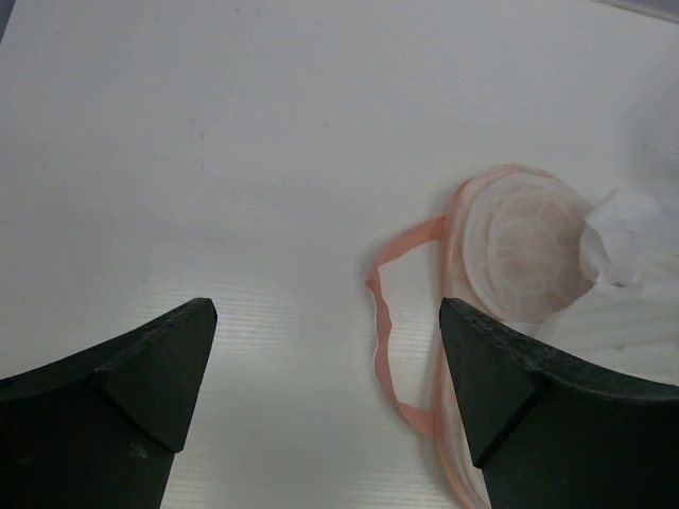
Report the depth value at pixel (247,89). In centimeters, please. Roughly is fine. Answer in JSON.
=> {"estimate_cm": 39}
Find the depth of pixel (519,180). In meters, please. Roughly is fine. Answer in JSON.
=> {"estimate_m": 0.41}
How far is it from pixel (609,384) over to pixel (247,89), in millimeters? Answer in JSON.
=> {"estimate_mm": 386}
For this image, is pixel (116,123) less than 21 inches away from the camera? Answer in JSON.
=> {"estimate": true}
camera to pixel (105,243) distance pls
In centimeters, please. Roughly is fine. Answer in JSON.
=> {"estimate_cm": 33}
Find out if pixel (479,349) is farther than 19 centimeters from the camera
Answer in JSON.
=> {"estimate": false}
